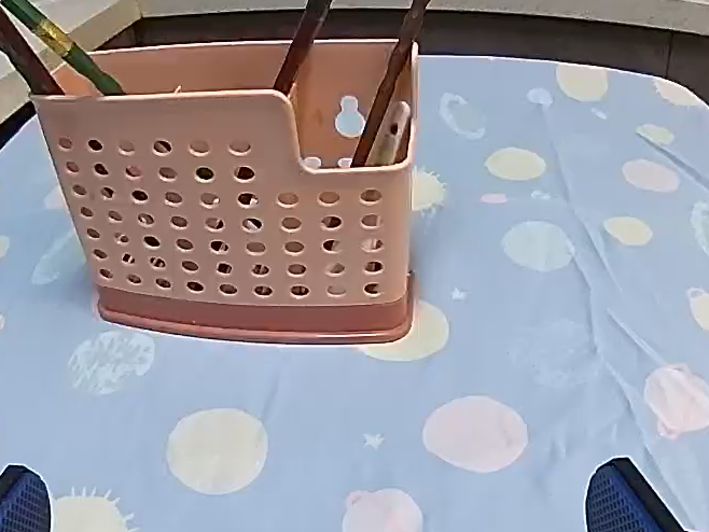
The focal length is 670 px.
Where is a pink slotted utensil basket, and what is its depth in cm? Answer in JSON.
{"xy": [210, 221], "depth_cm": 32.4}
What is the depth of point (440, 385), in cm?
32.9
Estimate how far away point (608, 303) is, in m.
0.362
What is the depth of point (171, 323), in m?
0.373
